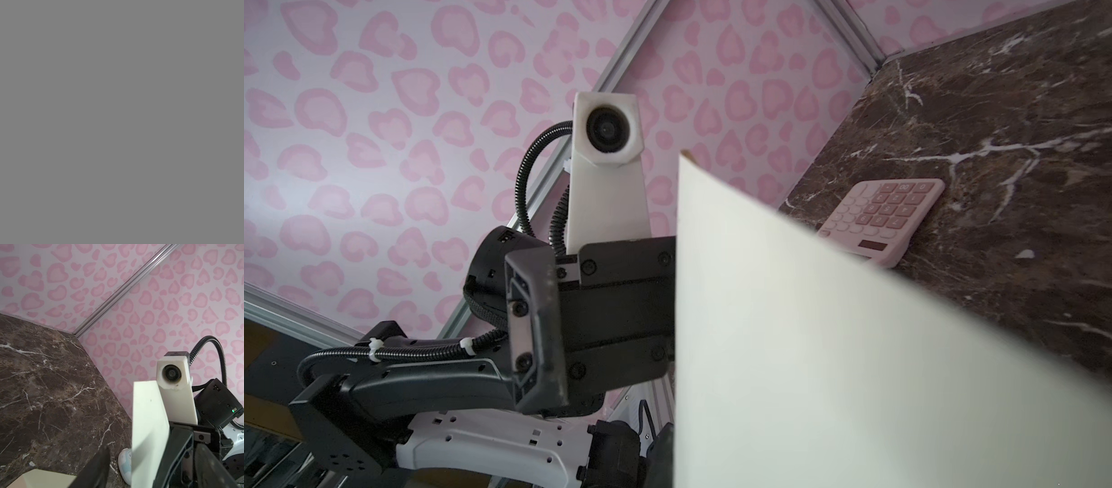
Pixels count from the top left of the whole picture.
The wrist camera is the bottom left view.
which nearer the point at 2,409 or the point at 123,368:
the point at 2,409
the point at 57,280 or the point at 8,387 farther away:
the point at 57,280
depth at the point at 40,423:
0.396 m
